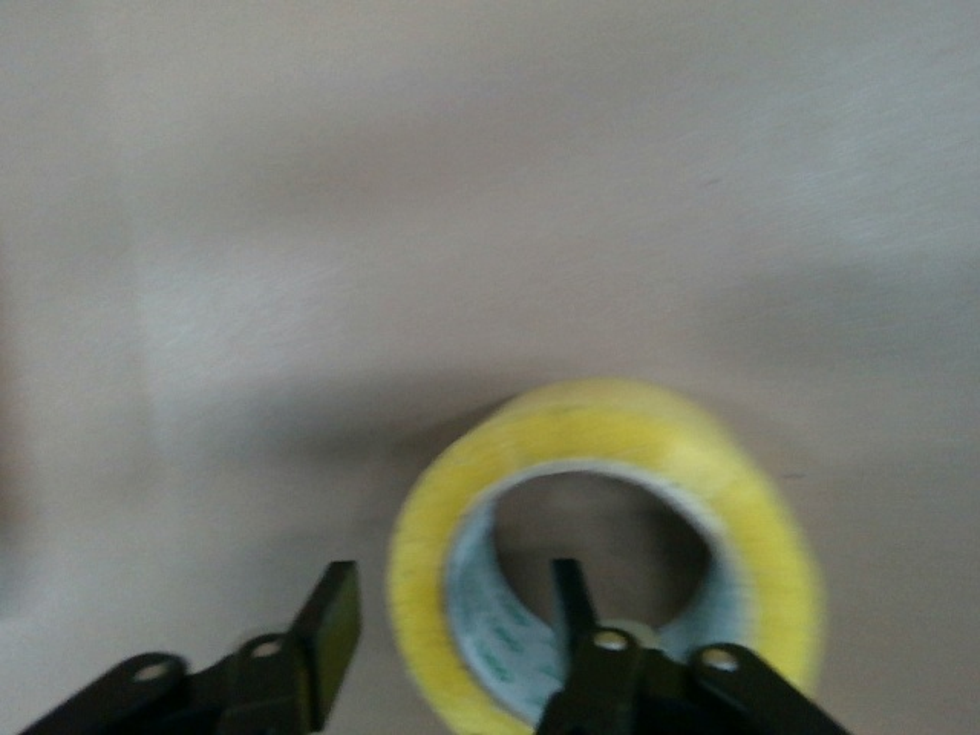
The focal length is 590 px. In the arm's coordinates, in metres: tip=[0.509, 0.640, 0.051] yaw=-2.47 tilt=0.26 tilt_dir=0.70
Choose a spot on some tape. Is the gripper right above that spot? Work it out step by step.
Tape: at (478, 651)
Where the gripper would land: (462, 573)
Gap right in the image ≈ 0.004 m
Gap up in the image ≈ -0.025 m
Image right, in the arm's axes = (cos(yaw), sin(yaw)) = (cos(-2.47), sin(-2.47)) = (-0.783, -0.622)
Image up, in the arm's axes = (-sin(yaw), cos(yaw)) = (0.622, -0.783)
Move = gap right * image right + gap up * image up = 0.004 * (-0.783, -0.622) + (-0.025) * (0.622, -0.783) = (-0.019, 0.017) m
New position = tip + move = (0.509, 0.640) + (-0.019, 0.017) = (0.490, 0.657) m
Distance to move = sqrt((-0.019)^2 + 0.017^2) = 0.025 m
Lined up (within 0.02 m)? 0.025 >= 0.02, so no
